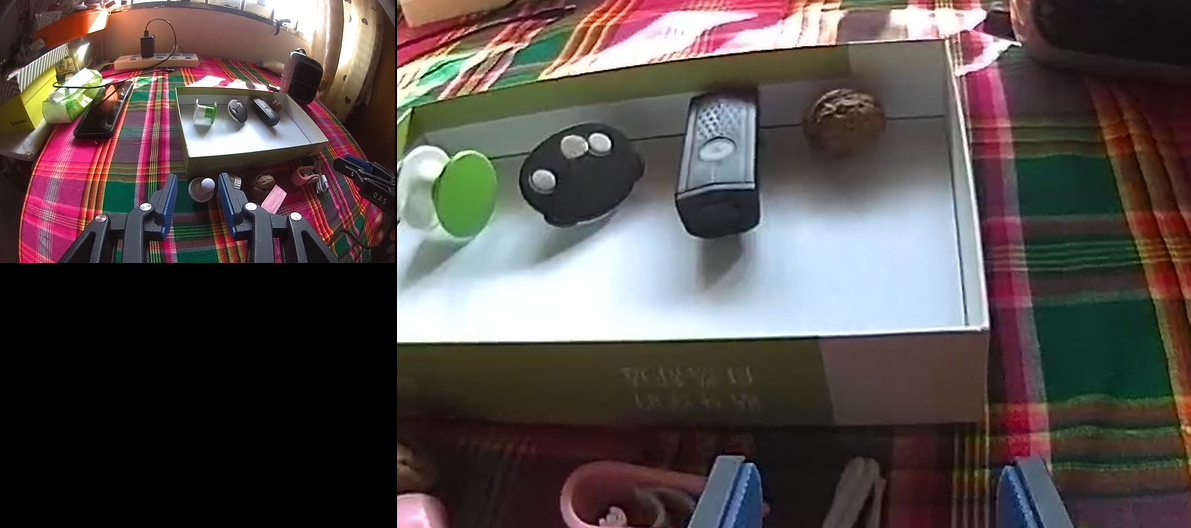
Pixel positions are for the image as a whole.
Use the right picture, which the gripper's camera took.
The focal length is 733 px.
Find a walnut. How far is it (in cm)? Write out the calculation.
Pixel: (842, 116)
Edges: (808, 139), (880, 102)
Size in the image = sqrt((880 - 808)**2 + (139 - 102)**2) = 81 px
Real size ~ 2.9 cm
Distance from the camera = focal length * real size / size in the image = 733 * 2.9 / 81 = 26.2 cm
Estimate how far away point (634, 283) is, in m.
0.232
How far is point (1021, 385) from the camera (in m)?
0.193
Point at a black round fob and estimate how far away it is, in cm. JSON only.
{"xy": [578, 176], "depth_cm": 25.0}
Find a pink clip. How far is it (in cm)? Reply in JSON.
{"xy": [611, 506], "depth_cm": 15.8}
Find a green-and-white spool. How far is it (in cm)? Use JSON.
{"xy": [448, 198], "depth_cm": 24.1}
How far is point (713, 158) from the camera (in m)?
0.237
